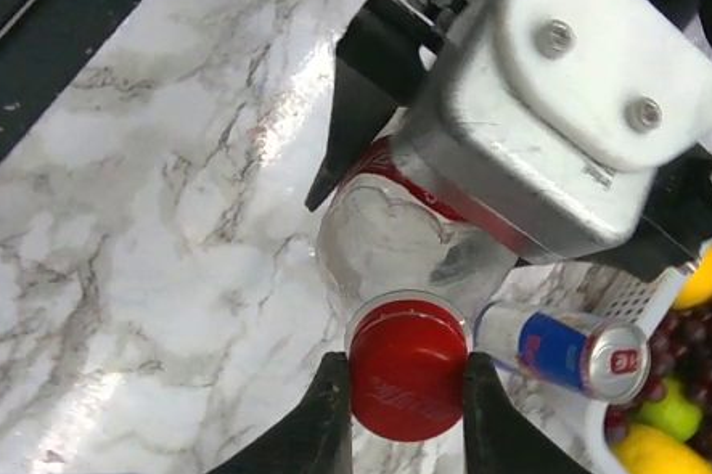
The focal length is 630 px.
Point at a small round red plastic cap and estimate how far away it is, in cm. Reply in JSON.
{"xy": [410, 346], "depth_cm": 13.7}
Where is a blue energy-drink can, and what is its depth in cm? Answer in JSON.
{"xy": [595, 355], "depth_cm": 37.7}
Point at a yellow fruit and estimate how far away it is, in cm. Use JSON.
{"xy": [711, 278], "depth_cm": 52.1}
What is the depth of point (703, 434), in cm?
51.4
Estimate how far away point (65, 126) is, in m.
0.339
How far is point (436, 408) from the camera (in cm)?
14.4
